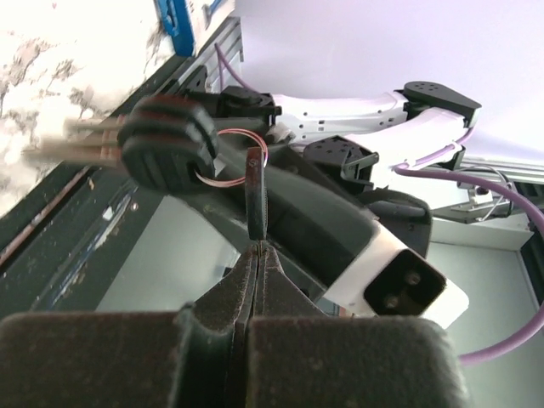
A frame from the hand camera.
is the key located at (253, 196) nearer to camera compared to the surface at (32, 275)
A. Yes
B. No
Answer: A.
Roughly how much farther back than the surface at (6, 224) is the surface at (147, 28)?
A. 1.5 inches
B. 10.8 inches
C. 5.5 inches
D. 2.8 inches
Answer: C.
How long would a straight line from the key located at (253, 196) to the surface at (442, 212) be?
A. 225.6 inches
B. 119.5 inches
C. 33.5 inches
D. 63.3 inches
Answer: C.
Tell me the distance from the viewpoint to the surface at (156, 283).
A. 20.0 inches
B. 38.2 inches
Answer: A.
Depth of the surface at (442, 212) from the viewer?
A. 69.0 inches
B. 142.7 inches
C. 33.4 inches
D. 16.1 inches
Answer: C.
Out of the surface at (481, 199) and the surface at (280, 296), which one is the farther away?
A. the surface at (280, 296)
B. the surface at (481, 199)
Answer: B.
